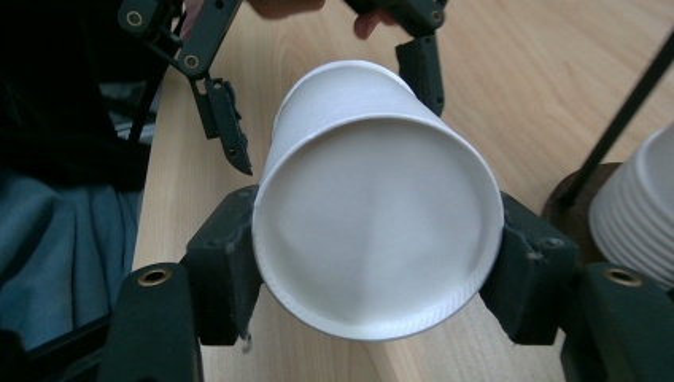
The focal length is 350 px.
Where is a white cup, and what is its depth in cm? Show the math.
Pixel: (377, 212)
Endpoints: (280, 299), (445, 125)
Size in the image = sqrt((445 - 280)^2 + (299 - 125)^2) = 240 px
True size: about 5.2 cm
Distance from the camera = focal length * true size / size in the image = 350 * 5.2 / 240 = 7.6 cm
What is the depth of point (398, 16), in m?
0.160
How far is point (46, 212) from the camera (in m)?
0.221
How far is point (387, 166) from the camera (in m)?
0.072
